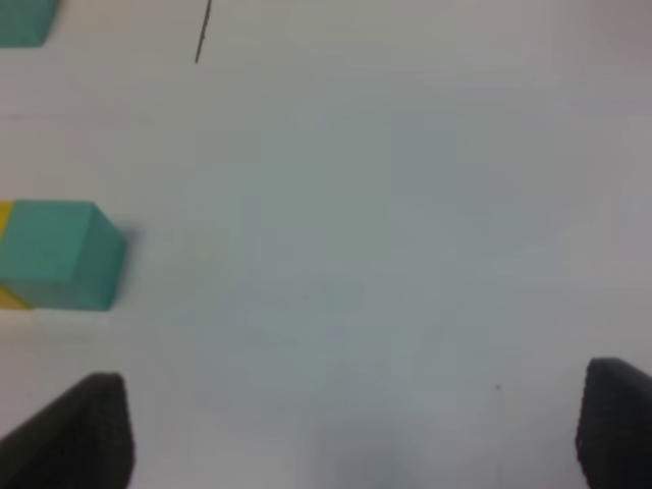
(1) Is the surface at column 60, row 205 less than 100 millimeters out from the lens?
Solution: No
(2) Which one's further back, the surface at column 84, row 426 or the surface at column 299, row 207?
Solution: My answer is the surface at column 299, row 207.
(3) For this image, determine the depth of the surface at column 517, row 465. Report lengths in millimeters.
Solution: The depth is 254 millimeters.
